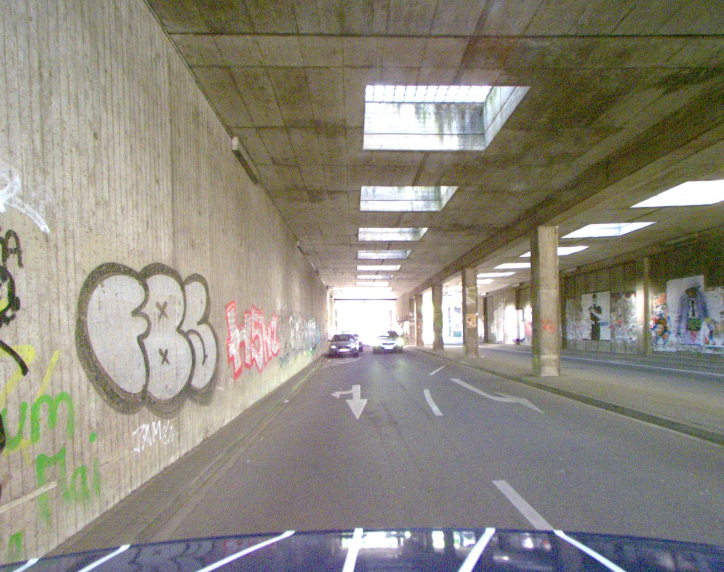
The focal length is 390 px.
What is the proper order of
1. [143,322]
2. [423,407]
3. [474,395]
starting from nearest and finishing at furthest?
[143,322]
[423,407]
[474,395]

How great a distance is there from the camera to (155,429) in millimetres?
3887

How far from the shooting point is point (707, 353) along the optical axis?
14701 millimetres

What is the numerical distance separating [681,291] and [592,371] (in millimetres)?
6296

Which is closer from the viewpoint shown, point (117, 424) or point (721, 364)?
point (117, 424)

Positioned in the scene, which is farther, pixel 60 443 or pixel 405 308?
pixel 405 308

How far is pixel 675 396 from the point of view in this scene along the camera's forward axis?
332 inches

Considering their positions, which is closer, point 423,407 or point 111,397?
point 111,397

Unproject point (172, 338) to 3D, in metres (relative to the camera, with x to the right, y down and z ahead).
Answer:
(-2.22, 0.63, 4.48)

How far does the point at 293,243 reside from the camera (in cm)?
1408

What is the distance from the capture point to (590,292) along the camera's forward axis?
22.3 meters

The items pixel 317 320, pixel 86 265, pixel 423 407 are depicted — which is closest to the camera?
pixel 86 265

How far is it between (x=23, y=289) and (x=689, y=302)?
20.2 metres

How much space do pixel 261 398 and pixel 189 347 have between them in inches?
154

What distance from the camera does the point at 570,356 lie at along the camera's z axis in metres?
20.9

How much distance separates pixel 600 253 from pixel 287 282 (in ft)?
48.3

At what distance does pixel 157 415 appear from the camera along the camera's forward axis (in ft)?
13.0

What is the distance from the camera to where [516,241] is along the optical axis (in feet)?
40.1

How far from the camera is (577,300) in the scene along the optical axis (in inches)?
930

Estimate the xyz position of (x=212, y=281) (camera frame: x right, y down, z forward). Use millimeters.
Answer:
(-2265, -49, 5896)

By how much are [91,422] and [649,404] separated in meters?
8.64

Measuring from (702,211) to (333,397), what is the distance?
1198 centimetres

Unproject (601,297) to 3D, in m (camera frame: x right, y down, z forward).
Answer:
(12.99, 0.73, 21.36)
